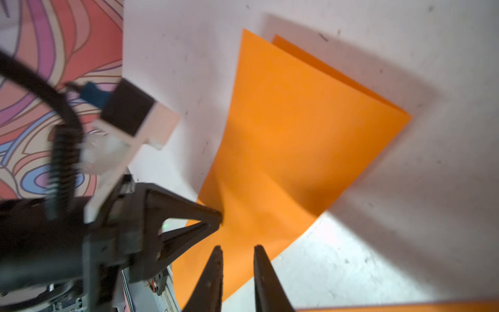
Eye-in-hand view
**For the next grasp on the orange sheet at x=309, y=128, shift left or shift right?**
Right.

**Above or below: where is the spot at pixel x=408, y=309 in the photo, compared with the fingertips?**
Below.

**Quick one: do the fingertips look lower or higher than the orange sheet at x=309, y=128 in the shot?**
Lower.

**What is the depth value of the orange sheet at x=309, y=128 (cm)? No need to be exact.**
Approximately 11 centimeters.

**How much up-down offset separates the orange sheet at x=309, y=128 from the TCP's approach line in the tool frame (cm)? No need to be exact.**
5 centimeters up.

